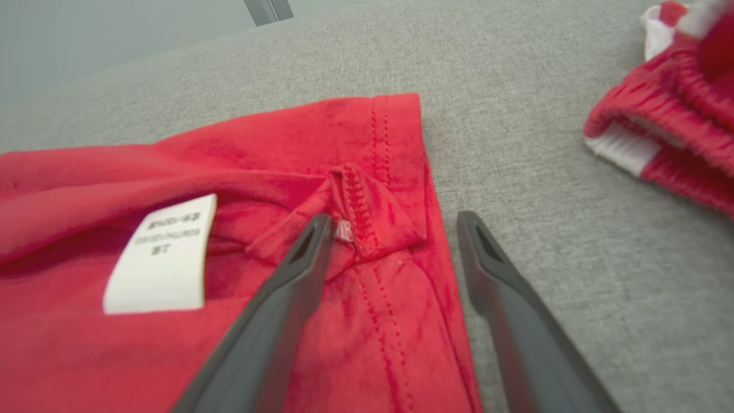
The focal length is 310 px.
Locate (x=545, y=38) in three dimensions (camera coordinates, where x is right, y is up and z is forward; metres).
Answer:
(0.088, 0.083, 0.147)

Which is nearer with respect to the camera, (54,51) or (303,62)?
(303,62)

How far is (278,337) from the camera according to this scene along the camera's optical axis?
69 millimetres

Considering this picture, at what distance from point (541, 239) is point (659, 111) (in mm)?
45

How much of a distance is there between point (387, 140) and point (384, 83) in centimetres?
5.7

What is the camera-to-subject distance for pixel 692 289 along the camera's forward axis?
2.81 inches

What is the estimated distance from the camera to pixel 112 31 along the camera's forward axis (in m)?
0.57

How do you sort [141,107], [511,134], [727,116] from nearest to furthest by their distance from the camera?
1. [727,116]
2. [511,134]
3. [141,107]

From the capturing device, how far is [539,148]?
0.350 ft

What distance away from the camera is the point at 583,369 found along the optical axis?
0.06 m

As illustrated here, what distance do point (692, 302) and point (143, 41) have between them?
79.5 cm

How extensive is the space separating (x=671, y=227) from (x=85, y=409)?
158 mm

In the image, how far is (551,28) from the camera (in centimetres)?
15.2

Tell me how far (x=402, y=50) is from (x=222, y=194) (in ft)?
0.41

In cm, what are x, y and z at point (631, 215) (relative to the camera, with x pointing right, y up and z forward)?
(7.6, -0.3, 8.5)

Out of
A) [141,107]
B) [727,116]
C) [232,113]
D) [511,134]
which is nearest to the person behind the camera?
[727,116]

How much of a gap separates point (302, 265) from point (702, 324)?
98 millimetres

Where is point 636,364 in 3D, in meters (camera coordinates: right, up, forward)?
(0.061, -0.036, 0.067)

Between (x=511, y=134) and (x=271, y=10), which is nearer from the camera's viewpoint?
(x=511, y=134)

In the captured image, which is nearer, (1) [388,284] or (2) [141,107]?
(1) [388,284]

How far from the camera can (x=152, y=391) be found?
2.97 inches

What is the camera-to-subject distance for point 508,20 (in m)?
0.17

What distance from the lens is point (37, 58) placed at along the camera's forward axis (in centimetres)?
61.2
